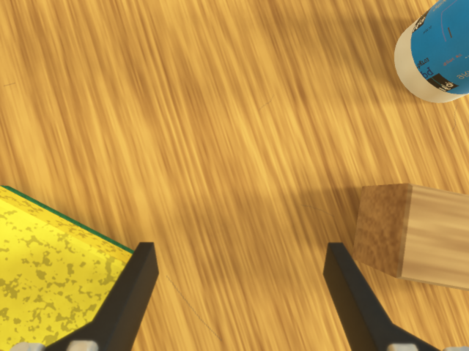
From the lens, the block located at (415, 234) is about 0.123 metres away.
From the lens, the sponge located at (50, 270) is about 0.125 metres away.
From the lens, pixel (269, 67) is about 0.169 metres away.
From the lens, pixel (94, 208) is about 0.155 metres away.
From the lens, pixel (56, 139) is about 0.156 metres away.
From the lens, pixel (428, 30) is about 0.147 metres away.
